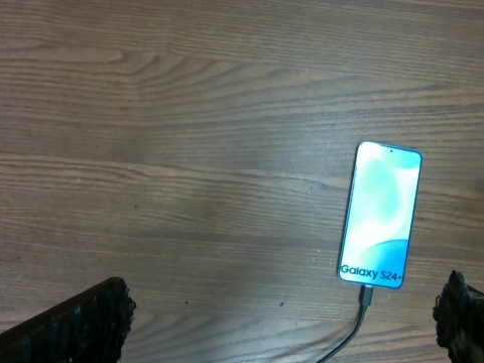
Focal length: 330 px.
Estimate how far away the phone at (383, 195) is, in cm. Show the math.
Real span ~ 15.6 cm
Endpoints: (369, 284), (391, 147)
Span in the image = sqrt((391 - 369)**2 + (284 - 147)**2) = 139 px
Depth = focal length * real span / span in the image = 330 * 15.6 / 139 = 37.0 cm
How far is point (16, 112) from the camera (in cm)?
34.9
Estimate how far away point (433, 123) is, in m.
0.384
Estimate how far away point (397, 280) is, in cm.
36.7
